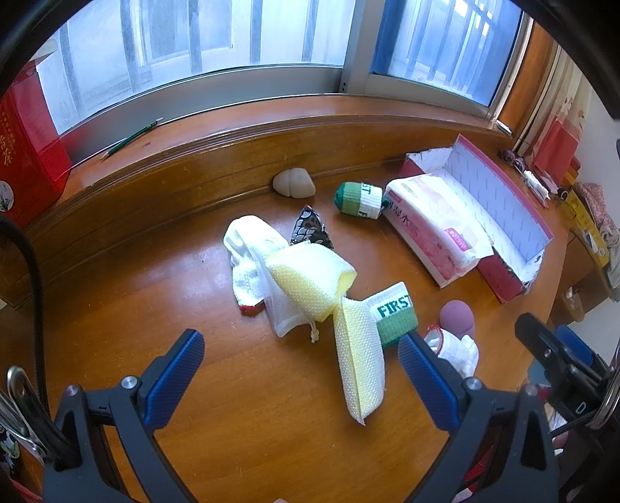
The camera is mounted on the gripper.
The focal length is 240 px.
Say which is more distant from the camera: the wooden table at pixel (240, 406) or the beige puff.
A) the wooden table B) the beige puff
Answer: B)
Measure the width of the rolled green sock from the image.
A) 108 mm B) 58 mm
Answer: B)
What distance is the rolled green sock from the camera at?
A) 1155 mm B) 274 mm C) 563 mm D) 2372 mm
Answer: B)
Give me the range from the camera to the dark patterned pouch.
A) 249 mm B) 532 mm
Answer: A)
